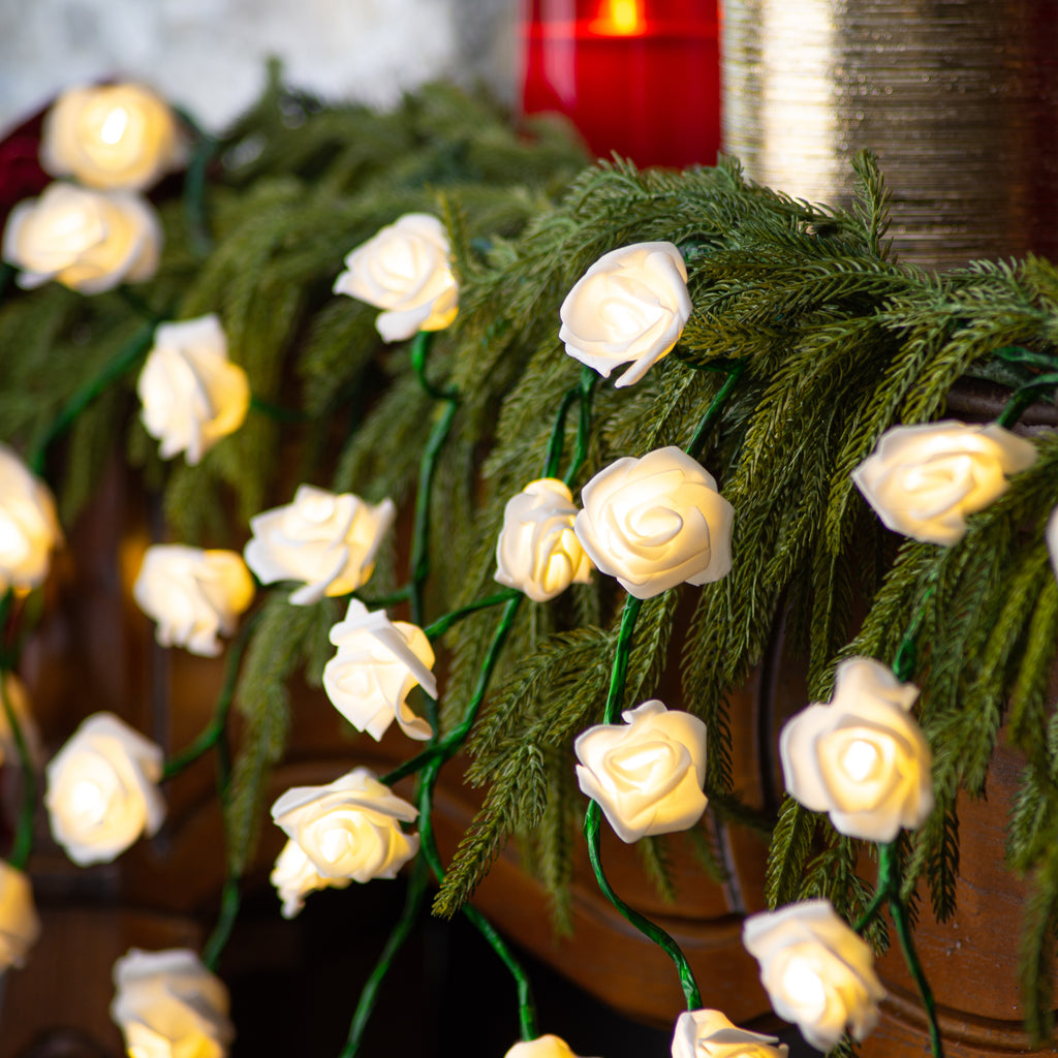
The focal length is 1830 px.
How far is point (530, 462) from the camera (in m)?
0.640
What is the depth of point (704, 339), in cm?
55.7
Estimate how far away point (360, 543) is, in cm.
65.6
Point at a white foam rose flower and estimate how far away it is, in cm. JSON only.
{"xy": [939, 475], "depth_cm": 50.4}
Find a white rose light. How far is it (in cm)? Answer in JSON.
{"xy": [862, 755], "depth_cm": 49.5}
